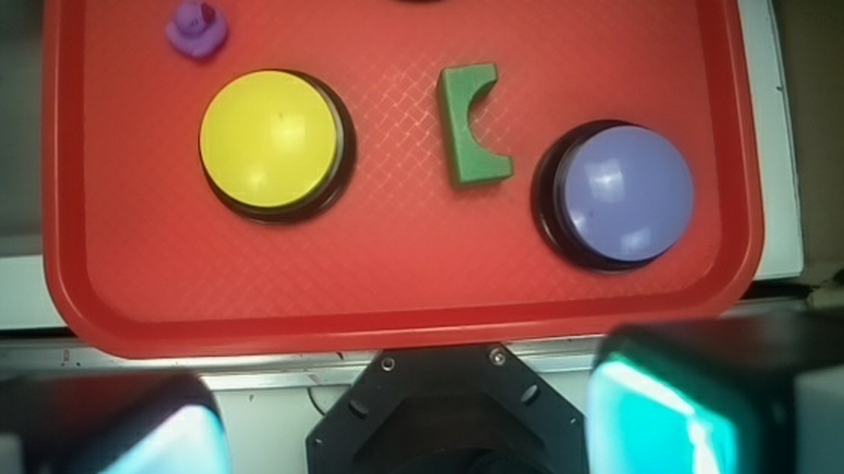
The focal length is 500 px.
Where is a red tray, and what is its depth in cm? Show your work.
Pixel: (409, 323)
Edges: (44, 107), (750, 107)
Span in the image = 750 − 44 = 706 px
True span ≈ 40.1 cm
Depth = focal length × true span / span in the image = 500 × 40.1 / 706 = 28.4 cm
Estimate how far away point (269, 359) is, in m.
0.28
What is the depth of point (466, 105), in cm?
25.7
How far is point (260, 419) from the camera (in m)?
0.28
